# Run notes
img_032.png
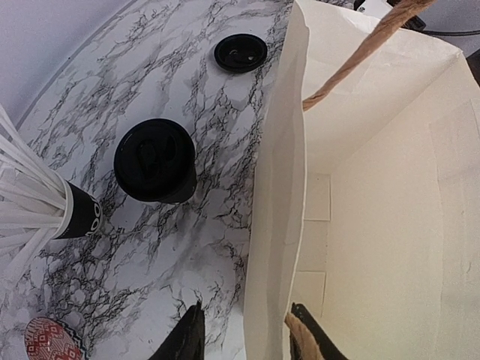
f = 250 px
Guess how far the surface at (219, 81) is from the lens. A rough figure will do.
around 39 centimetres

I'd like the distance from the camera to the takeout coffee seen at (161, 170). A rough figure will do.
around 23 centimetres

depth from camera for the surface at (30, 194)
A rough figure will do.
around 20 centimetres

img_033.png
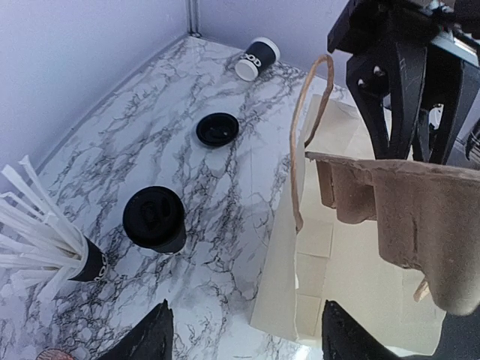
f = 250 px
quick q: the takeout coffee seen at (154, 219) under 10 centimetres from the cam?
no

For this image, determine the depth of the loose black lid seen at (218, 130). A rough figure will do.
around 53 centimetres

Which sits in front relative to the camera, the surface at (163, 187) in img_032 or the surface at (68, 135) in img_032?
the surface at (163, 187) in img_032

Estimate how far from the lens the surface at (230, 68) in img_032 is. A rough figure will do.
around 38 centimetres

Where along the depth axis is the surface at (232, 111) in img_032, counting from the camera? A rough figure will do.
around 38 centimetres

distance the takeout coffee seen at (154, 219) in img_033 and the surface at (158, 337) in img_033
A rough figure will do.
around 25 centimetres

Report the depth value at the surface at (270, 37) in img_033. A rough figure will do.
around 71 centimetres

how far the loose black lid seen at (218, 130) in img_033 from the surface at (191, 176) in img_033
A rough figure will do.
around 12 centimetres

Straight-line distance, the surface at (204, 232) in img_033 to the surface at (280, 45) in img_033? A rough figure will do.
around 62 centimetres

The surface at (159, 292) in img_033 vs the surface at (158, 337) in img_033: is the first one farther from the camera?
yes

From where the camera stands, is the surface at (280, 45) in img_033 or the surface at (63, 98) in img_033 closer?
the surface at (63, 98) in img_033

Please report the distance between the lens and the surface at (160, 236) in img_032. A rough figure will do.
around 33 centimetres

